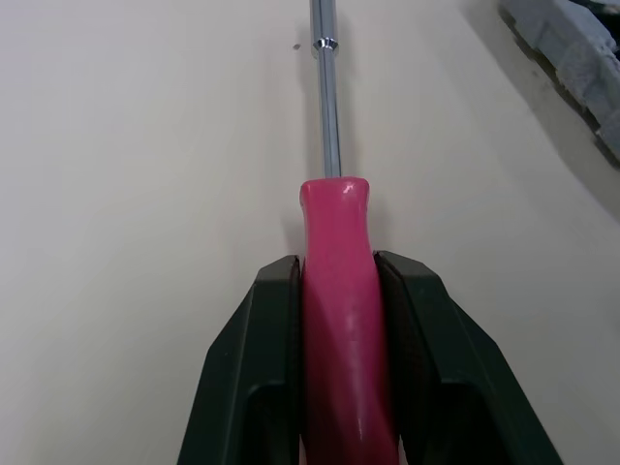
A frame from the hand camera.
Kindly provide the distance between pixel 284,319 and pixel 491,46. In cm, please. A rough figure will do. Don't use digits.
Thirteen centimetres
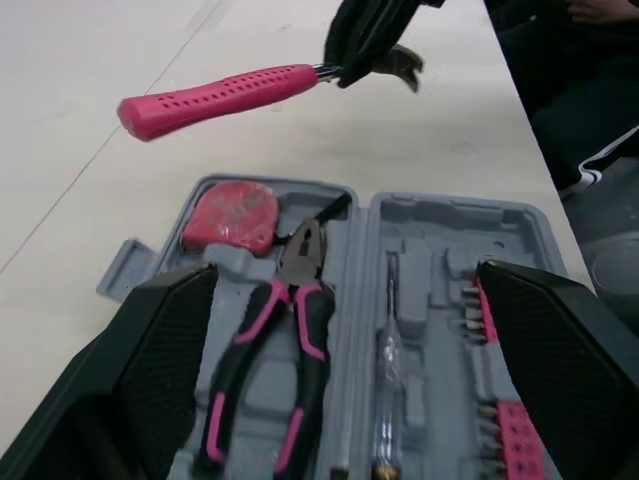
Kindly provide the distance between pixel 459,343 and the tester screwdriver seen at 387,369. In cm, please. A rough figure will do. Don't use digits.
Four centimetres
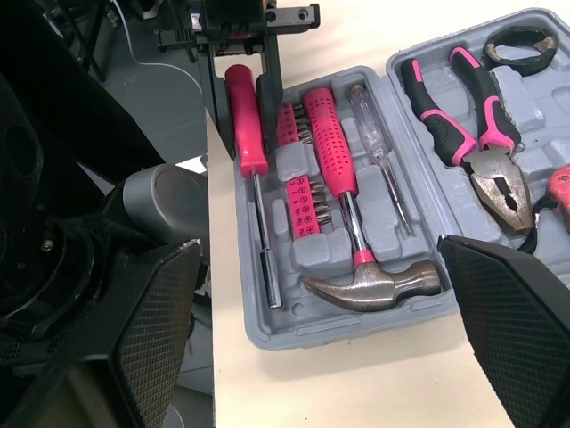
Kindly provide the distance between the pliers seen at 463,134 and the hammer seen at 355,250. In cm, please. A rough figure will do. Don't use digits.
Ten centimetres
